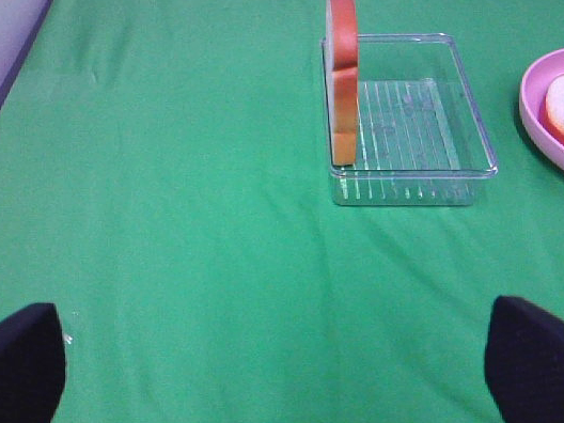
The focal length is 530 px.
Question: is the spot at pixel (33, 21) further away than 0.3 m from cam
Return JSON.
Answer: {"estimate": true}

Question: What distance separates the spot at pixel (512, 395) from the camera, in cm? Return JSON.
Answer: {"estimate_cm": 11.3}

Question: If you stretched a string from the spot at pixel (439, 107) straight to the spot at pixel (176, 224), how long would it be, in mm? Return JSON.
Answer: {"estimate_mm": 292}

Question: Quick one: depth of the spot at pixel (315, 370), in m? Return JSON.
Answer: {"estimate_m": 0.370}

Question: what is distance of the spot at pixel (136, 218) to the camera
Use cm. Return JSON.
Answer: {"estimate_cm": 45.2}

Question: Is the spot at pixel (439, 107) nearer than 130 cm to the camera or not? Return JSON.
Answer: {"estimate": true}

